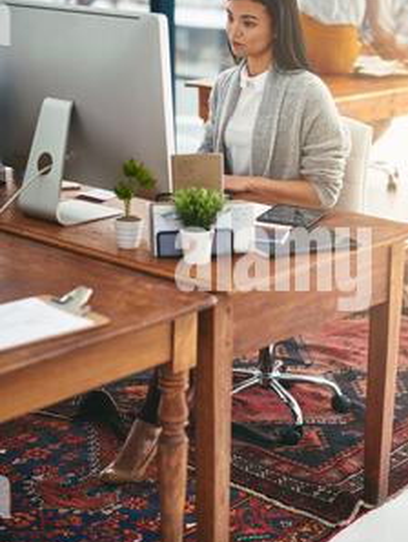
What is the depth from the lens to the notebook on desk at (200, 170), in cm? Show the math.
Edges: (171, 172), (224, 172)
Real span across the view ~ 11.8 cm
Span in pixels = 224 - 171 = 53 px
Focal length ~ 1180 px
Depth = focal length * real span / span in pixels = 1180 * 11.8 / 53 = 262.7 cm
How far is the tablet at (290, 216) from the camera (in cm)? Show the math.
Edges: (262, 213), (320, 221)
Real span across the view ~ 14.2 cm
Span in pixels = sqrt((320 - 262)**2 + (221 - 213)**2) = 59 px
Depth = focal length * real span / span in pixels = 1180 * 14.2 / 59 = 284.0 cm
